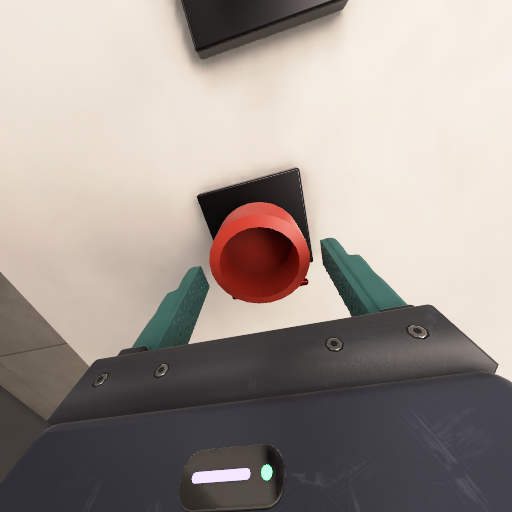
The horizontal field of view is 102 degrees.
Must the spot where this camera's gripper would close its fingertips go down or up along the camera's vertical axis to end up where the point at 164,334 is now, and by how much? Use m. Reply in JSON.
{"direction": "down", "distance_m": 0.030}

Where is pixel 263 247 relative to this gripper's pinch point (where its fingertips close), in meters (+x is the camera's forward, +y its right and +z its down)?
(0.010, 0.002, -0.013)

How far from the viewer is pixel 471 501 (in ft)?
0.092

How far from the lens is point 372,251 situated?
0.212 metres

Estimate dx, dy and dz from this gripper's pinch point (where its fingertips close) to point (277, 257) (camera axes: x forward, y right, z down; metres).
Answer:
(0.014, 0.013, -0.005)

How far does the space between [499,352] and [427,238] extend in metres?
0.226

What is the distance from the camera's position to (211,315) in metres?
0.253

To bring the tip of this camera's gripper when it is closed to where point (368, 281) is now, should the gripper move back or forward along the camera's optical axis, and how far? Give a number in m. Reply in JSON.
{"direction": "back", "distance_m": 0.061}

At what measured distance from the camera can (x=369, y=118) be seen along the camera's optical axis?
0.161 metres

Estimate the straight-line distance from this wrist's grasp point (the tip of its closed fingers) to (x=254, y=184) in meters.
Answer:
0.069

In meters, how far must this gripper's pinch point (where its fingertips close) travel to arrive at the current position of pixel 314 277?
0.097

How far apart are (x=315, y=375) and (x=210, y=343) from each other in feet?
0.109

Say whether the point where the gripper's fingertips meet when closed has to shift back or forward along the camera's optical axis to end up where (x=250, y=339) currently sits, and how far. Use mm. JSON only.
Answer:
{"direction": "back", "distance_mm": 89}

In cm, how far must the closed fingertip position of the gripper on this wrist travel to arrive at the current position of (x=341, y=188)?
10.4

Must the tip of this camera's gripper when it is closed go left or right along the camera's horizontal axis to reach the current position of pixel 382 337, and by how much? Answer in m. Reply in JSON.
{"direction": "right", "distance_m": 0.029}

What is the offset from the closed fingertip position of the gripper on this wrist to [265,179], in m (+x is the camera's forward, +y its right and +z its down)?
(0.018, 0.004, -0.070)

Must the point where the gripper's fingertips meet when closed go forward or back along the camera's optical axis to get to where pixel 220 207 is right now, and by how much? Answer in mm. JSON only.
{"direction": "forward", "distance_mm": 29}

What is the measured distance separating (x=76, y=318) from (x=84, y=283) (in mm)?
60

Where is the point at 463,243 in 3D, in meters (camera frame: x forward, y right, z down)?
(0.207, 0.208, -0.013)

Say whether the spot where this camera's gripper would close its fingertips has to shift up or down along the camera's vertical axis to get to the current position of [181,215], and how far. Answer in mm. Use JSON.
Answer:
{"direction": "up", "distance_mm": 45}
